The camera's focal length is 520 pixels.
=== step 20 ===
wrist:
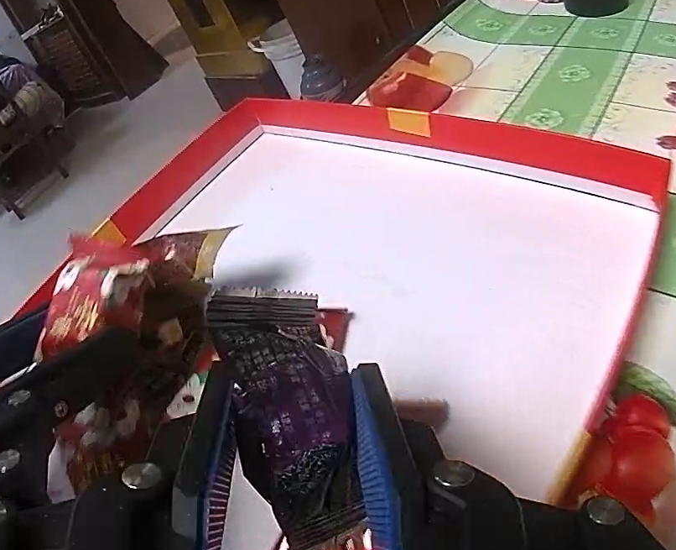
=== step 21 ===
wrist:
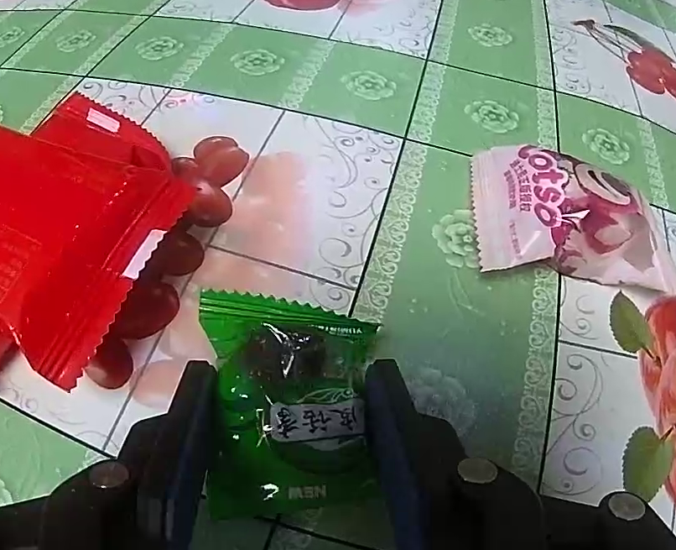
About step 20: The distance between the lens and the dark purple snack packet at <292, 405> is 0.11 m.
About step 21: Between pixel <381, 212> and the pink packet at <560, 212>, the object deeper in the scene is pixel <381, 212>.
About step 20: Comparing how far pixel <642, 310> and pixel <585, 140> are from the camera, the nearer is pixel <642, 310>.
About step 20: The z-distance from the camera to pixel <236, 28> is 1.95 m.
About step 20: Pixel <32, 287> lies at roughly 2.01 m from the camera.
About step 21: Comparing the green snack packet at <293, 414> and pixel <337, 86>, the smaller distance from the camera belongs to the green snack packet at <293, 414>.
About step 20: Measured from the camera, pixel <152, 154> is 2.46 m away.
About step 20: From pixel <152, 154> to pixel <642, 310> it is 2.60 m.
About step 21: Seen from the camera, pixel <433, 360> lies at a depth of 0.14 m.
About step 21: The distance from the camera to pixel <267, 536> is 0.11 m.
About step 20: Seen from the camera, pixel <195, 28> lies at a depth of 2.11 m.
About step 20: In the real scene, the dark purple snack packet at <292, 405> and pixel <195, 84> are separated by 3.28 m, point to point.
